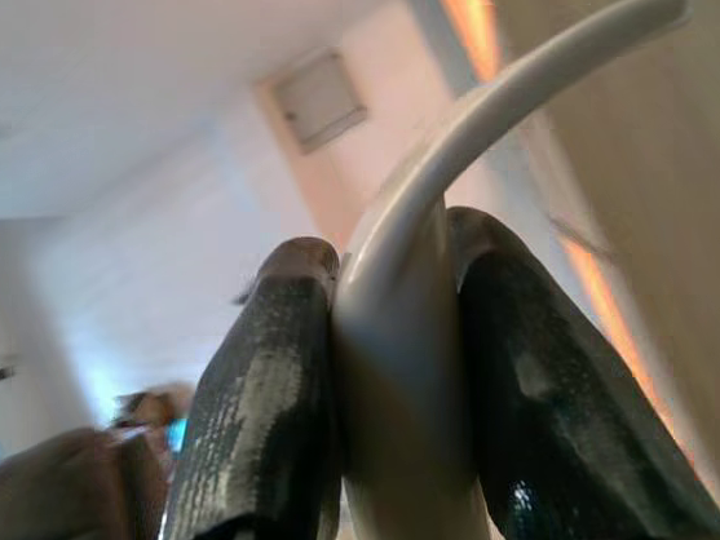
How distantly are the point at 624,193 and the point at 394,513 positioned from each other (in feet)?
2.955

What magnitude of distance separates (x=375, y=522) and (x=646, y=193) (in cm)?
91.0

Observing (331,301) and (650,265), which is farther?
(650,265)

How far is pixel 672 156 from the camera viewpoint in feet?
2.721

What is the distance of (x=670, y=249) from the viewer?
33.50 inches

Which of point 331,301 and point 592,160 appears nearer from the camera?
point 331,301

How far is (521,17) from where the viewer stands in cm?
87.2

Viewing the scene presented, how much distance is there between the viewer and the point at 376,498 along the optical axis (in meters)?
0.073

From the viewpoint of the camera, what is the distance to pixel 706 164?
0.820 metres

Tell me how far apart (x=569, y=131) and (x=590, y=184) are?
0.305 ft

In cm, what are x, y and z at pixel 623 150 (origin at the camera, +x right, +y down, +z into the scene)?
(41.9, -19.1, 84.4)

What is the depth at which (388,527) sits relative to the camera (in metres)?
0.074

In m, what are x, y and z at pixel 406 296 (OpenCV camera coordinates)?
(0.006, 0.003, 0.066)

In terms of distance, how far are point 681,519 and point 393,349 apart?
52 mm

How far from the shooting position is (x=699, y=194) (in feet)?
2.718

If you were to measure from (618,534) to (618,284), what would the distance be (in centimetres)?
90.4

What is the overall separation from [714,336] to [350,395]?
0.973m

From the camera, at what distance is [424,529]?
7.3 cm

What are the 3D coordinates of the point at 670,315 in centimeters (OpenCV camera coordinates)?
(50.5, 7.5, 86.8)

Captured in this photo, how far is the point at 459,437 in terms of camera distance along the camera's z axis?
0.233ft
